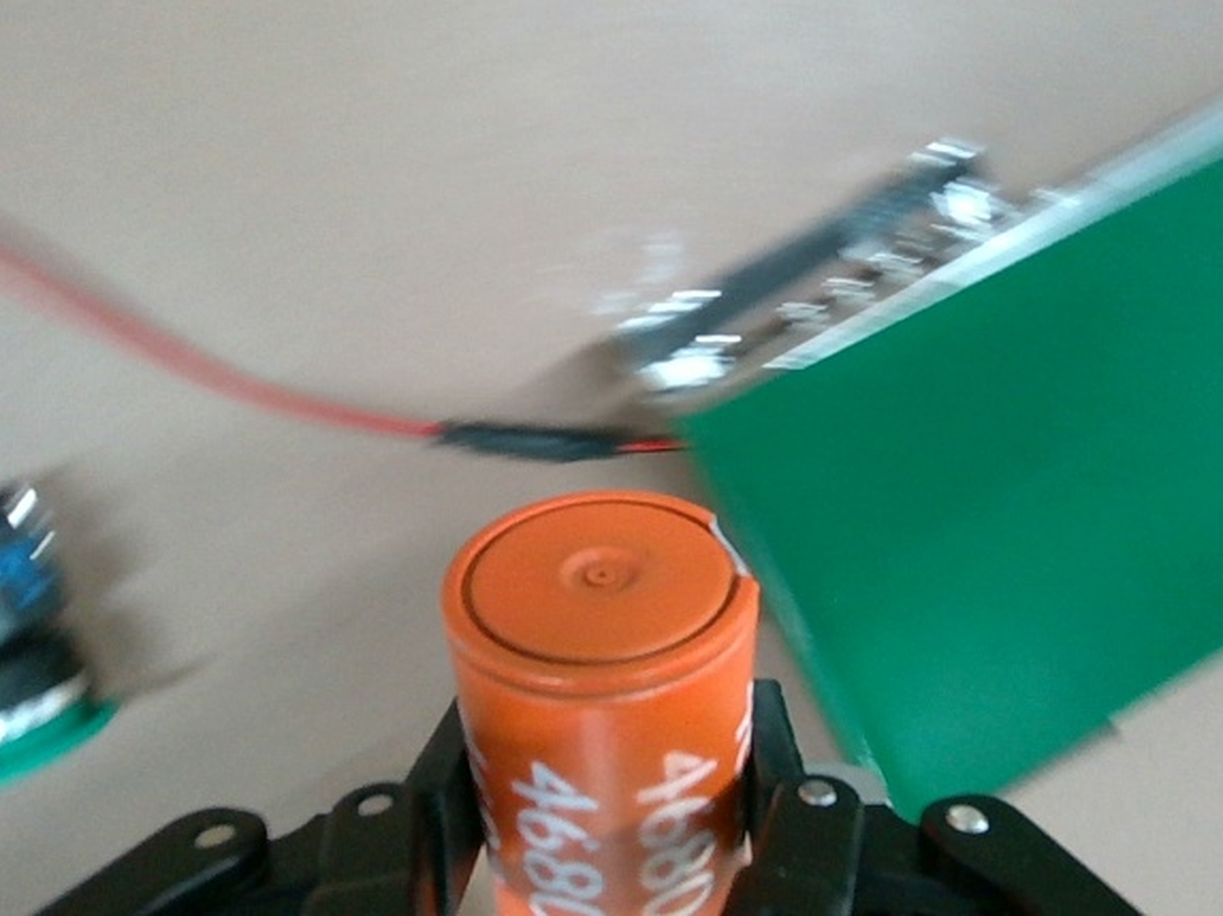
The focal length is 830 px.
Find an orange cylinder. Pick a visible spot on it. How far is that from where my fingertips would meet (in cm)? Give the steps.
Where the fingertips would meet: at (620, 725), depth ≈ 16.4 cm
Orange cylinder: at (602, 607), depth ≈ 11.2 cm
Ahead = object depth − fingertip depth = 11.2 − 16.4 = -5.2 cm
Right of the fingertips ≈ 0.1 cm
Down from the fingertips ≈ -3.6 cm
Total distance = √(ahead² + right² + down²) = √((-5.2)² + 0.1² + (-3.6)²) = 6.3 cm
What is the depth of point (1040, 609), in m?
0.239
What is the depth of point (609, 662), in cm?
10.5
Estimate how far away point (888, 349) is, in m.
0.218
